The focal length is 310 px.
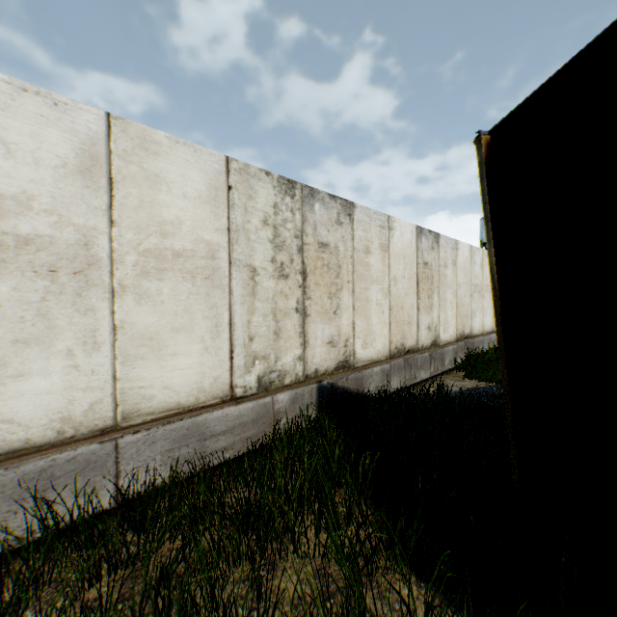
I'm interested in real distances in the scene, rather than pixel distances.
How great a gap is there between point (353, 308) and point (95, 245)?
3.86 metres

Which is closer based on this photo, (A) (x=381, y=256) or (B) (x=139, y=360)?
(B) (x=139, y=360)

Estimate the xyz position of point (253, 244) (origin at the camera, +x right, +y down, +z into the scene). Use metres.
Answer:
(-0.71, -0.82, 3.97)

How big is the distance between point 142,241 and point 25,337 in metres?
1.23

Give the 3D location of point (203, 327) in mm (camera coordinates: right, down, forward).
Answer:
(-1188, 214, 3504)

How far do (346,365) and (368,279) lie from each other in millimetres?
1680

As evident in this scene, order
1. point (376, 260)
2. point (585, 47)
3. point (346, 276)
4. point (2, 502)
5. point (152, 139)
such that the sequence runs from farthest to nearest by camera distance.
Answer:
point (376, 260)
point (346, 276)
point (152, 139)
point (2, 502)
point (585, 47)

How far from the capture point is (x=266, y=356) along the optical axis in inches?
163

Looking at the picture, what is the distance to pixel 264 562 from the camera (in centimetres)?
222

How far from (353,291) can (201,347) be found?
9.58ft

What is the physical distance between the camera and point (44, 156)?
2.53 meters

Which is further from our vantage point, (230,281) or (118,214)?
(230,281)

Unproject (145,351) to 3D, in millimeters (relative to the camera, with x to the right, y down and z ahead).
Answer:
(-1626, 427, 3070)

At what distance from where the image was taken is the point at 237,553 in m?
2.36

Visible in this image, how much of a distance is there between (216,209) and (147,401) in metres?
2.21

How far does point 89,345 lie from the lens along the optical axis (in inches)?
108

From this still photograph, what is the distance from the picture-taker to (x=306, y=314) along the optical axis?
4.64 meters

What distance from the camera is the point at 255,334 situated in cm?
401

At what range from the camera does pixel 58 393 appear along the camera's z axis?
260 centimetres

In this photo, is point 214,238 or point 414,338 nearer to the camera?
point 214,238

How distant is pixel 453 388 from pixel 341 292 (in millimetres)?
3997

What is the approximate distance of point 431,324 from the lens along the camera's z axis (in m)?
7.75

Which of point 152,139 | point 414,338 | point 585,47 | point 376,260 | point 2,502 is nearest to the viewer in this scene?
point 585,47
